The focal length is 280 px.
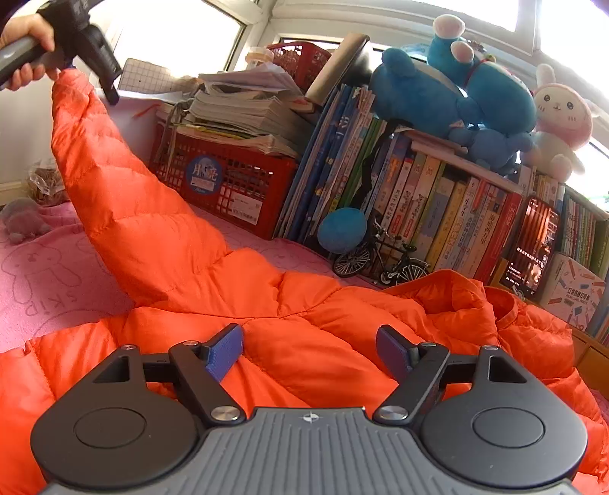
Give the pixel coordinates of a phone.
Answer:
[533,243]

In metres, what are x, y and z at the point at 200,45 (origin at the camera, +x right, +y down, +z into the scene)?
(-0.284, -0.556, 0.540)

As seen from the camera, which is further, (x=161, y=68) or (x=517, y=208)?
(x=161, y=68)

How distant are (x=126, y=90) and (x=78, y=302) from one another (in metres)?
0.513

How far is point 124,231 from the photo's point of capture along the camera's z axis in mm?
151

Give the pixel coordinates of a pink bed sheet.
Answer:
(45, 266)

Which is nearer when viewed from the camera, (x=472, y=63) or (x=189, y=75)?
(x=472, y=63)

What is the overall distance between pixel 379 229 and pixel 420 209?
7.6 centimetres

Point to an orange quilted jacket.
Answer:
(213, 266)

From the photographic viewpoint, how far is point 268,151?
368 millimetres

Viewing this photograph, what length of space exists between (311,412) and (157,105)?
2.204 ft

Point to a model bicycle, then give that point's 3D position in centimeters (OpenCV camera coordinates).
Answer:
(381, 258), at (11.2, -0.2, 44.3)

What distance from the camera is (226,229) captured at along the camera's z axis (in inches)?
17.88

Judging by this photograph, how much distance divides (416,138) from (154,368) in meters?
0.455

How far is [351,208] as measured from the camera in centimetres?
42.5

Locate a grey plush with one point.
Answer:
(23, 221)

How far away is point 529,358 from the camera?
0.172 m

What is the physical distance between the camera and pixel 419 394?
0.062m

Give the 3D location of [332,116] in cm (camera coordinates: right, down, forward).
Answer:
(3.5, -23.0, 41.6)

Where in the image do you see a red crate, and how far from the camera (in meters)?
[228, 183], 0.487 meters

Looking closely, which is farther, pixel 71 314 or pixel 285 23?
pixel 285 23

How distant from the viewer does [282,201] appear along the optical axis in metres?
0.461

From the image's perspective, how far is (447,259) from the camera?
43.2 cm
